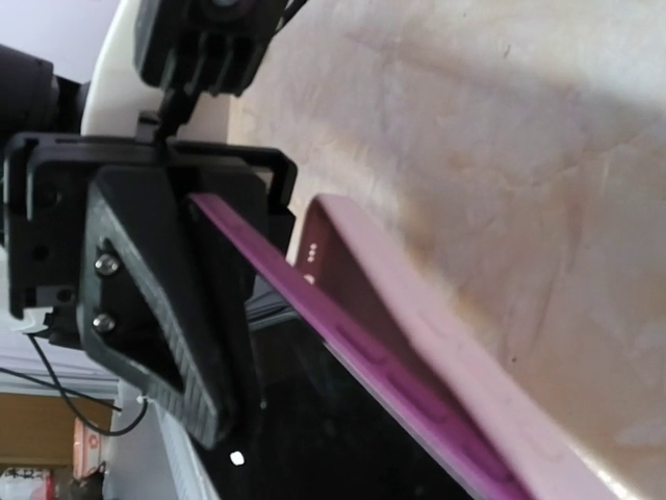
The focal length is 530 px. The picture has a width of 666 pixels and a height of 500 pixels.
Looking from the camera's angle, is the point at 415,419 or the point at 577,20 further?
the point at 577,20

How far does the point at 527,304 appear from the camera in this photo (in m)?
0.17

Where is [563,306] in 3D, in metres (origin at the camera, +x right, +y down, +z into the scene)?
(0.073, 0.017, 0.156)

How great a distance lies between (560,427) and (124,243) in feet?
0.45

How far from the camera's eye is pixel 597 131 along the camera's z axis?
15.2 cm

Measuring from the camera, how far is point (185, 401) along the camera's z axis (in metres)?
0.12

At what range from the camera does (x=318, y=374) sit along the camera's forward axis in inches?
3.39

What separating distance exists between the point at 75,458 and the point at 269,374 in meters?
0.97

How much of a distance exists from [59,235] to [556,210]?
0.16m

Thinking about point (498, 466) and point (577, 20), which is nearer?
point (498, 466)

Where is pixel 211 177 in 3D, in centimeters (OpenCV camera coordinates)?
(-3.4, -2.2, 15.5)

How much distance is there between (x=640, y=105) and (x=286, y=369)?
12.6cm

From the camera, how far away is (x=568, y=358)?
152 mm

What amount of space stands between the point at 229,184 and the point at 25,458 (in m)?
1.76

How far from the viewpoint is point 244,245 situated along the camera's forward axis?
0.367ft

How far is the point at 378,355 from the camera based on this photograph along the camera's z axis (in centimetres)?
8.0

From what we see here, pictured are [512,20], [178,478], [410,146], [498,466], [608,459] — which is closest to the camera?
[498,466]

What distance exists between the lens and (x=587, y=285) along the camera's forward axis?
150 millimetres

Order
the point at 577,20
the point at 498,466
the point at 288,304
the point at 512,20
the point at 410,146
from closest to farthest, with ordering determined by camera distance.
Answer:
the point at 498,466 < the point at 288,304 < the point at 577,20 < the point at 512,20 < the point at 410,146

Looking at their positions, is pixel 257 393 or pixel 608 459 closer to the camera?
pixel 257 393

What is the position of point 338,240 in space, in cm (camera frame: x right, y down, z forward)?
(0.3, -0.3, 13.5)

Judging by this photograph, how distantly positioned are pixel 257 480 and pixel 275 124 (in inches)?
12.37

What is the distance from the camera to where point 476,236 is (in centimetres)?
19.5
